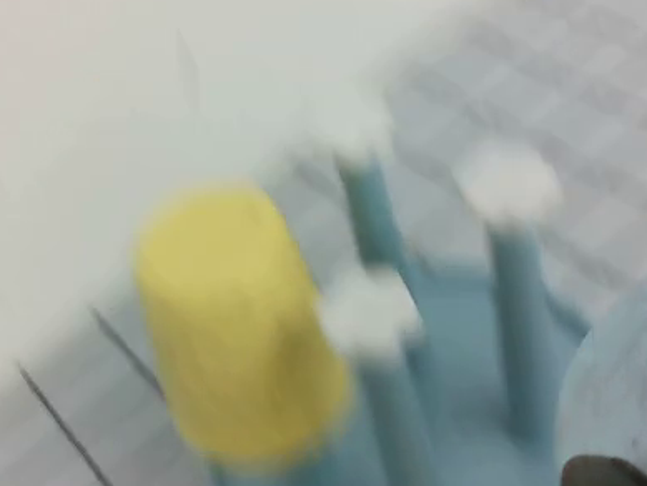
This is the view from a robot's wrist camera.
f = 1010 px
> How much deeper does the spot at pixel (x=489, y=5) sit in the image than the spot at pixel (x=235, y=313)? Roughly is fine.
38 cm.
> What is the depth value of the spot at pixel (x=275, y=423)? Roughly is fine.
38 cm.
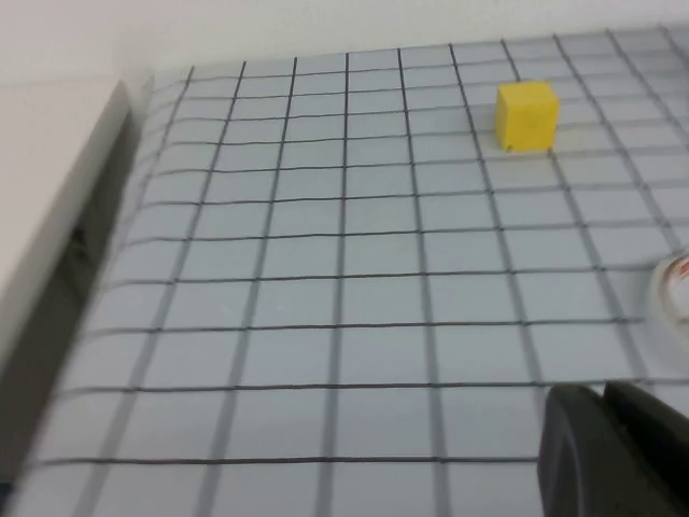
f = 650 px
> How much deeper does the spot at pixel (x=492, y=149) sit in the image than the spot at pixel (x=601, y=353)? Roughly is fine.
15 cm.
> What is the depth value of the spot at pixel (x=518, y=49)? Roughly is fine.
60 cm.
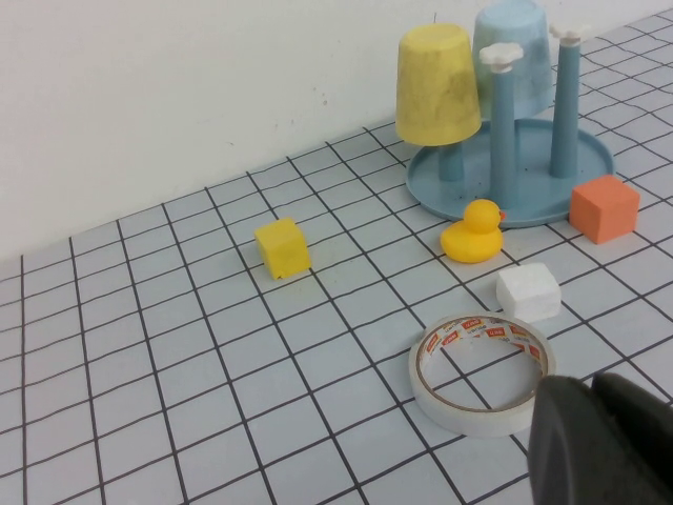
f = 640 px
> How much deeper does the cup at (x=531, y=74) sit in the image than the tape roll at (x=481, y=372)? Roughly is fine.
10 cm.
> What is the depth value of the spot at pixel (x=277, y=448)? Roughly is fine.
41 cm.
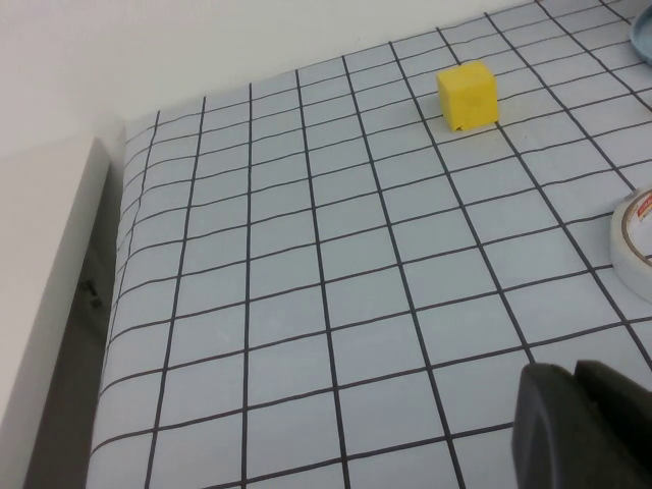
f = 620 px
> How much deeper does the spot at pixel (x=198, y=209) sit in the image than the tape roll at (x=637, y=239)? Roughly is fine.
13 cm.
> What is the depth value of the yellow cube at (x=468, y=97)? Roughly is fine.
45 cm.
